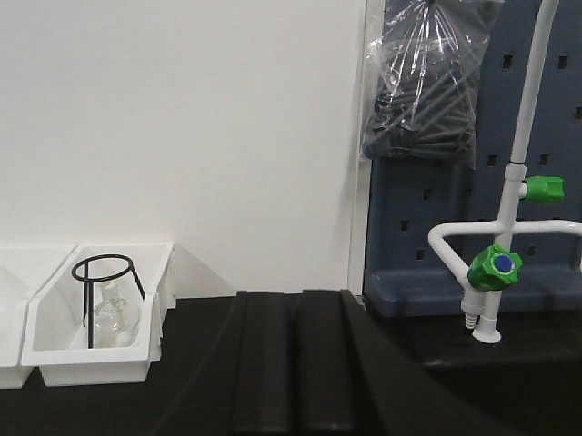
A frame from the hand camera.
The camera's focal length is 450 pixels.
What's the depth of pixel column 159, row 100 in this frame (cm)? Maybe 70.1cm.
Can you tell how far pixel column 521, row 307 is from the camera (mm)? I'd estimate 759mm.
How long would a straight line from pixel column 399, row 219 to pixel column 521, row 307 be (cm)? They're about 24.6cm apart.
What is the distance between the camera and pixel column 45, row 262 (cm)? Close to 75.3cm.
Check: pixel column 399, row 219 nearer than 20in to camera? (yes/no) No
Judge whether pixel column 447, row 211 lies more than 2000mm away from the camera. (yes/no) No
